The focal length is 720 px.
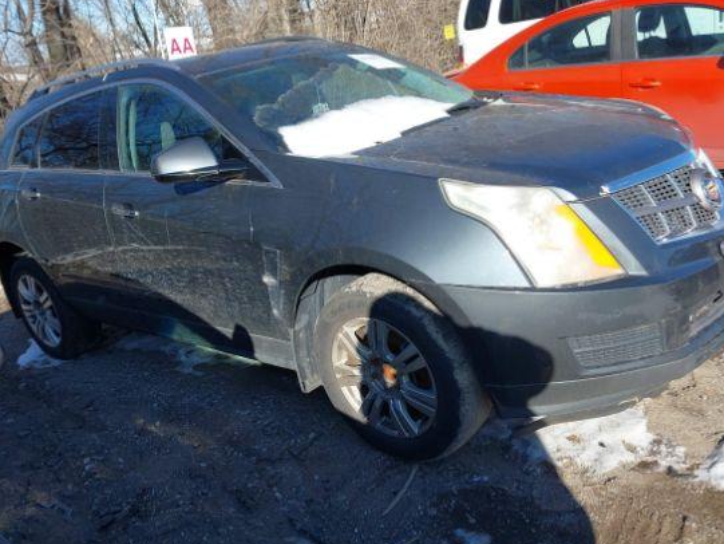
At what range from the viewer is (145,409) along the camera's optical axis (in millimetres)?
3857

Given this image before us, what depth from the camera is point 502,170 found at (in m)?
2.57

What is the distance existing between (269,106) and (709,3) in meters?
3.91

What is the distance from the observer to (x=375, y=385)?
2944 millimetres

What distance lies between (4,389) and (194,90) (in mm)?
2413

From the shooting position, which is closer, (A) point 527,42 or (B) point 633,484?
(B) point 633,484

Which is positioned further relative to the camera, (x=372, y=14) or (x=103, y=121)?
(x=372, y=14)

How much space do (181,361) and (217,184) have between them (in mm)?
1605

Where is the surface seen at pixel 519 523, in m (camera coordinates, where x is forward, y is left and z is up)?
(2.56, -0.57, -0.90)

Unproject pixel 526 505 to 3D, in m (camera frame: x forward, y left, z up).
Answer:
(2.64, -0.61, -0.86)

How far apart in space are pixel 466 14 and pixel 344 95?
7797 mm

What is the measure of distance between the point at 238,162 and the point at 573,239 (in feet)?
4.79

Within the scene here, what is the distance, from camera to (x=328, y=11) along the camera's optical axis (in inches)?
472

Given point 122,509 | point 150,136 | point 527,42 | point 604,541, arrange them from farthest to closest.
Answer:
point 527,42 > point 150,136 > point 122,509 > point 604,541

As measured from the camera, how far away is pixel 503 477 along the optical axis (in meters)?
2.80

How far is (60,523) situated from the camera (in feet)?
9.96

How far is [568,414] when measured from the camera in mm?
2557

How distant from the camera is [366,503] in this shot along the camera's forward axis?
2.80 m

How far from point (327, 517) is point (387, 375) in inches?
23.4

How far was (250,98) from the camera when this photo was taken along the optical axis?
3.35 m

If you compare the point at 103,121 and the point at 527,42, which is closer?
the point at 103,121

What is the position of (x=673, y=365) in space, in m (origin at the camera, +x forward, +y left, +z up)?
(2.50, -1.09, -0.32)

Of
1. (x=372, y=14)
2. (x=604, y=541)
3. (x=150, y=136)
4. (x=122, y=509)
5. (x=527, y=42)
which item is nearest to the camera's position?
(x=604, y=541)
